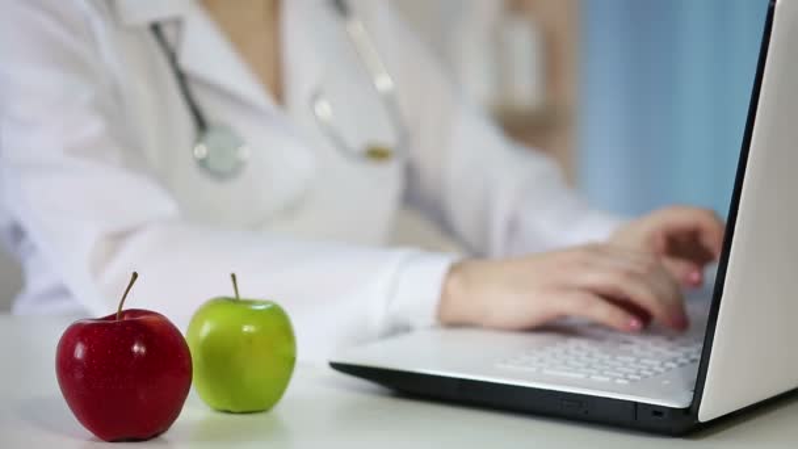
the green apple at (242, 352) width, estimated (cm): 6
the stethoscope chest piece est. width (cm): 4
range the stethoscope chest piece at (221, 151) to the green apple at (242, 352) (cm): 52
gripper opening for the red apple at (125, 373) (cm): 8
